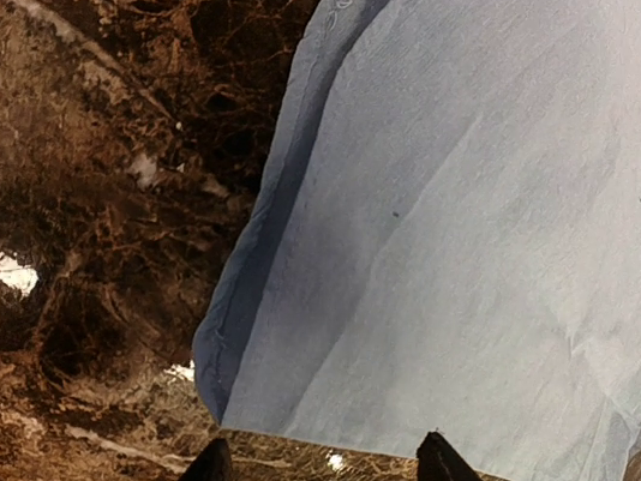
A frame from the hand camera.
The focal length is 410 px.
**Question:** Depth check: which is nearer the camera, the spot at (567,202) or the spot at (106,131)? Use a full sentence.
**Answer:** Between the spot at (106,131) and the spot at (567,202), the nearer to the camera turns out to be the spot at (106,131).

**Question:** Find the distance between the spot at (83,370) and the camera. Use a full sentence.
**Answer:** The photo places the spot at (83,370) at a depth of 10.2 cm.

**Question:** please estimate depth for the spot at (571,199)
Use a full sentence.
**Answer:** Looking through the camera, the spot at (571,199) is about 16.3 cm away.

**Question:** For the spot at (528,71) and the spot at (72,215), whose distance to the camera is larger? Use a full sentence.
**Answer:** Of the spot at (528,71) and the spot at (72,215), the one sitting further away is the spot at (528,71).

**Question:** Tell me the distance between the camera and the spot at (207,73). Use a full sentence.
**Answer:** The spot at (207,73) has a depth from the camera of 9.8 cm.

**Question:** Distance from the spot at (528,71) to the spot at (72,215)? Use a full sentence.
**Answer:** Taking depth into account, the spot at (72,215) and the spot at (528,71) are 15.9 cm apart.

